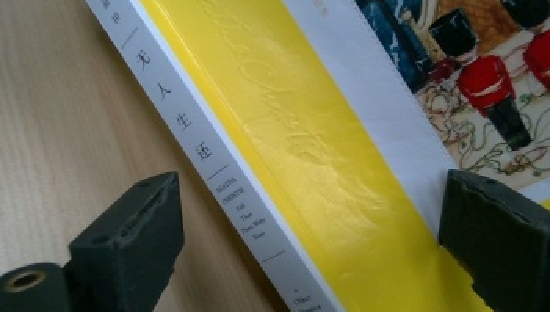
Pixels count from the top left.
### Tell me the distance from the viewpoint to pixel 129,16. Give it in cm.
approx. 9.7 centimetres

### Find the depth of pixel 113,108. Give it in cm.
approx. 14.9 centimetres

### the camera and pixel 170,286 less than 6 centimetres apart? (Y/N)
N

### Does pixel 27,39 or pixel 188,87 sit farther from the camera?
pixel 27,39

